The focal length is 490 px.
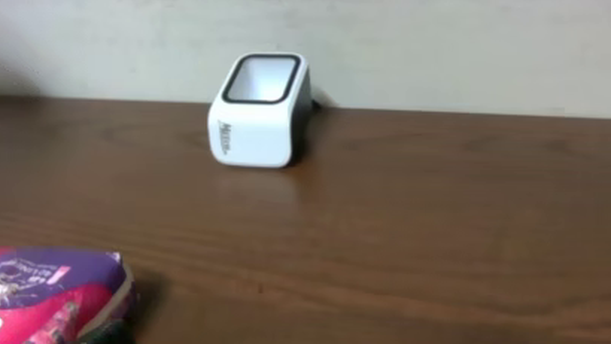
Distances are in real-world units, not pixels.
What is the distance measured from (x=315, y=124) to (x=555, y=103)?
290mm

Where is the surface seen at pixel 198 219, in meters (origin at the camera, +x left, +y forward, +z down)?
(0.092, 0.440, 0.042)

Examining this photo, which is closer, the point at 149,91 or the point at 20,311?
the point at 20,311

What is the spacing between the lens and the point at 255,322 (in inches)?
12.86

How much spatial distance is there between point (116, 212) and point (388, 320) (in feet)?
0.92

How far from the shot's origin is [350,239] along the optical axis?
0.39m

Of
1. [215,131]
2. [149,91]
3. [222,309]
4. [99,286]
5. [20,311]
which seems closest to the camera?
[20,311]

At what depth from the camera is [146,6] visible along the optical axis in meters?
0.65

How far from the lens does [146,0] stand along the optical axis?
64.2 cm

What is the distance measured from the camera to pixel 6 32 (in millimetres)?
732

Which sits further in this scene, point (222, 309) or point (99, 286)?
point (222, 309)

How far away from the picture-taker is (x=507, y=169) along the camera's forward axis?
0.46 metres

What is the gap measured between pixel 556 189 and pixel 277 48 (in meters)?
0.37

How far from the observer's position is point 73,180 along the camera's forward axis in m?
0.53

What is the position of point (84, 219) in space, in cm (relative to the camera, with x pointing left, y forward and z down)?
(19.6, 46.1, 4.3)

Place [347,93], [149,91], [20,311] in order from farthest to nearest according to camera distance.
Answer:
[149,91]
[347,93]
[20,311]

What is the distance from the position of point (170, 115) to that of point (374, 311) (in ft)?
1.45

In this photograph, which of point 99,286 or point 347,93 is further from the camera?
point 347,93

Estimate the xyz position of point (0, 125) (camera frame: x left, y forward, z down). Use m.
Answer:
(0.391, 0.681, -0.060)

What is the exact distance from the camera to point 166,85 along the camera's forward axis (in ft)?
2.29

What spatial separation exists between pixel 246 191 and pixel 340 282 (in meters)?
0.16

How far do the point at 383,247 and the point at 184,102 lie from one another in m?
0.43

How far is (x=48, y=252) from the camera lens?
0.33m
